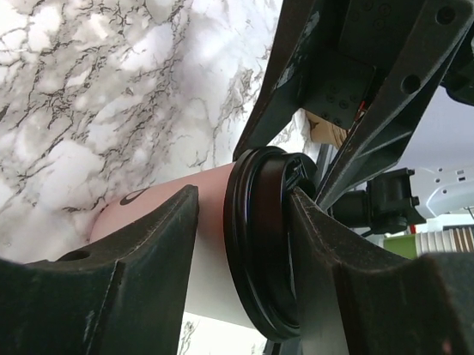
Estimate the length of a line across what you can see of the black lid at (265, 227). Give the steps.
Real size ≈ 8.0 cm
Edges: (255, 326), (274, 146)
Apparent size = sqrt((274 - 255)^2 + (326 - 146)^2) = 181 px
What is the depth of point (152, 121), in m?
0.252
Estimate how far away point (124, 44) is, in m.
0.240
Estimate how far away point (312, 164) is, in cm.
17.7
